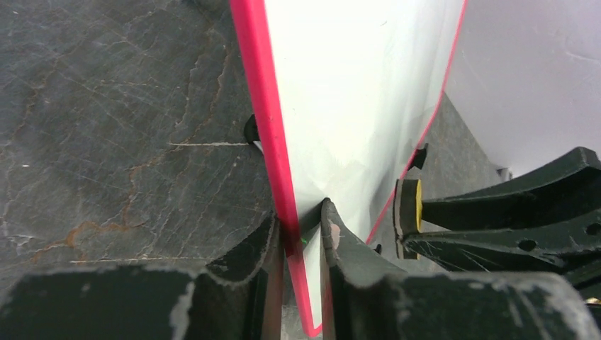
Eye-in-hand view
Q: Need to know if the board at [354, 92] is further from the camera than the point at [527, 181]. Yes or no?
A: No.
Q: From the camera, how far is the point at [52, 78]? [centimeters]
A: 18.0 centimeters.
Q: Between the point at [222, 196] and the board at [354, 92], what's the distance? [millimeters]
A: 137 millimeters.
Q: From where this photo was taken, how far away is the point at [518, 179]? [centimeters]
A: 21.9 centimeters.
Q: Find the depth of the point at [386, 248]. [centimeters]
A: 32.2 centimeters.
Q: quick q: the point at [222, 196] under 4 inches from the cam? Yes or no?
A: No.
